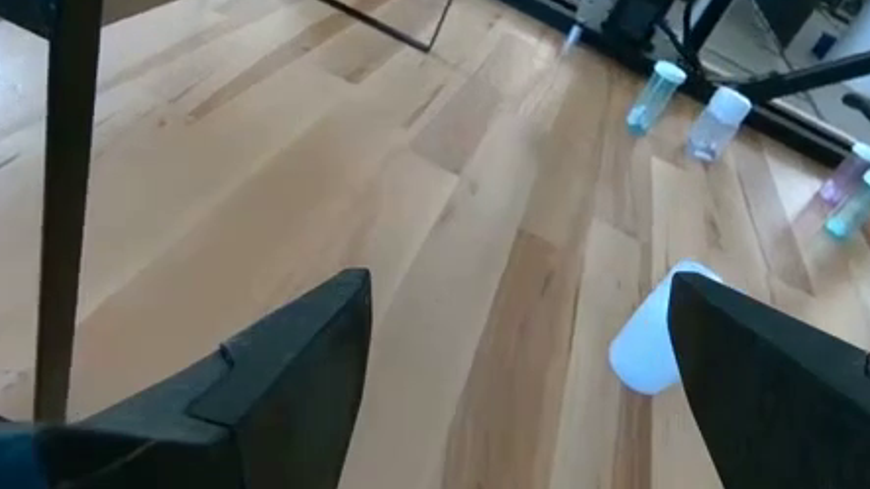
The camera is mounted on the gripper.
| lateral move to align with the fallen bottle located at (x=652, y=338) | 0.070 meters to the right |
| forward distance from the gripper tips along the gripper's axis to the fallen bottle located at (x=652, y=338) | 0.155 meters |
